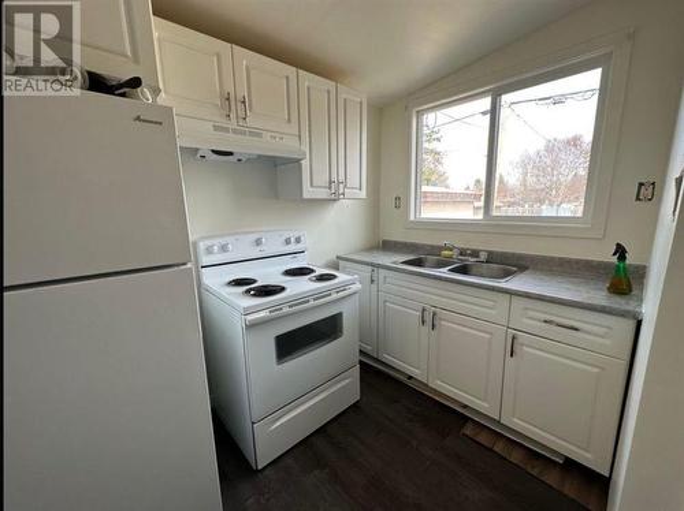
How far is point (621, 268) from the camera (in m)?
1.36
